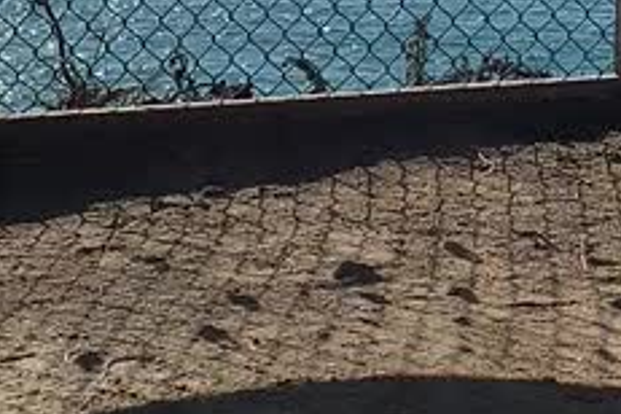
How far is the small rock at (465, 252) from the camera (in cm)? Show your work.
Opposite edges: (443, 243), (483, 260)
True span: about 8.8 cm
Span in pixels = sqrt((483 - 443)^2 + (260 - 243)^2) = 43 px
Focal length: about 2390 px
Distance from the camera = focal length * true span / span in pixels = 2390 * 8.8 / 43 = 489.1 cm
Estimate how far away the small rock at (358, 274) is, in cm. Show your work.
Opposite edges: (333, 276), (383, 276)
True span: about 9.9 cm
Span in pixels = 383 - 333 = 50 px
Distance from the camera = focal length * true span / span in pixels = 2390 * 9.9 / 50 = 473.2 cm
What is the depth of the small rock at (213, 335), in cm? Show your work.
Opposite edges: (197, 330), (236, 343)
True span: about 7.6 cm
Span in pixels = sqrt((236 - 197)^2 + (343 - 330)^2) = 41 px
Distance from the camera = focal length * true span / span in pixels = 2390 * 7.6 / 41 = 443.0 cm
